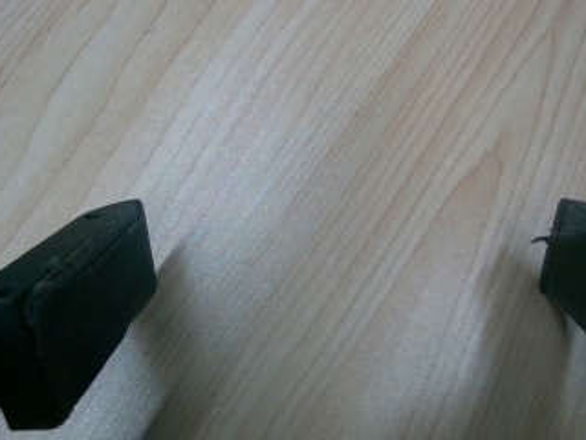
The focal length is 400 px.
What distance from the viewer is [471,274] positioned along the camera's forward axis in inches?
3.75

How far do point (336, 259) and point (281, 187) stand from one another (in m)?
0.024

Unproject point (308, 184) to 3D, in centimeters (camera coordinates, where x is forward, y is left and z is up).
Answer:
(10.7, -0.4, 1.0)

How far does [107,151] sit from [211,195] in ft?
0.109

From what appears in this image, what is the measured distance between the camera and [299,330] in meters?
0.092

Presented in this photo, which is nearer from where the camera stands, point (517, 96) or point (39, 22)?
point (517, 96)

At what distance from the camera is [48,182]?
11.0cm

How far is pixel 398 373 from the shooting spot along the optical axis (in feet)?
0.289

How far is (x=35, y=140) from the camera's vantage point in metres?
0.116

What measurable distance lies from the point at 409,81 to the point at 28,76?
116 mm

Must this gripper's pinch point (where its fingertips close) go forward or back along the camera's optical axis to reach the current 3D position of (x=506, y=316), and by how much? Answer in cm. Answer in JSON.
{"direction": "back", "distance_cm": 1.9}

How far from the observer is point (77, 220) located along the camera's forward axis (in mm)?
76

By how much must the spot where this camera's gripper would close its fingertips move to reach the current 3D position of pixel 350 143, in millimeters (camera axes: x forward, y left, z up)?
(0, 1, 23)

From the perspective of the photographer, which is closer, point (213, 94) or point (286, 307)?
point (286, 307)

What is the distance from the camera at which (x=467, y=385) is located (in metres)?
0.087

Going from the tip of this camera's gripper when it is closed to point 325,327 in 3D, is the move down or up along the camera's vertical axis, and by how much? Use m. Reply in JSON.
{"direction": "down", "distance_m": 0.023}

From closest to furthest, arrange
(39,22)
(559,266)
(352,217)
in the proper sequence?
(559,266) → (352,217) → (39,22)

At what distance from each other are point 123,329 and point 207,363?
0.023 meters

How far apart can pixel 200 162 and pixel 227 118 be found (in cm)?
1.6

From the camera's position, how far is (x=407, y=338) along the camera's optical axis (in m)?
0.091

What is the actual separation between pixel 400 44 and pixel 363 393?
10.3cm

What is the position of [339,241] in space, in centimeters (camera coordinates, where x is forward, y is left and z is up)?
(10.0, -1.2, -0.5)

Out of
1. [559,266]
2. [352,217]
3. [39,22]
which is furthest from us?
[39,22]

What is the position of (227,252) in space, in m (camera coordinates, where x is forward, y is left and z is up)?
(0.101, 0.016, -0.008)

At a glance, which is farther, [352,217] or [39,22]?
[39,22]

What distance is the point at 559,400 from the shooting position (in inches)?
3.35

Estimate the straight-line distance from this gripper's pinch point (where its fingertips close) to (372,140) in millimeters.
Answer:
25
